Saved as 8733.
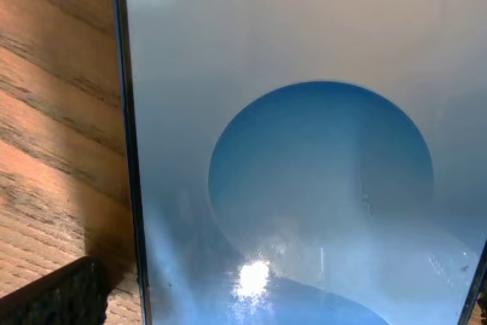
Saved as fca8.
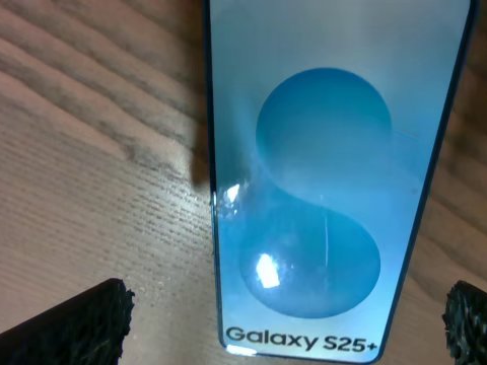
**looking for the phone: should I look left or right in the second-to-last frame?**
right

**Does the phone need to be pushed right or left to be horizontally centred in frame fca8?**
left

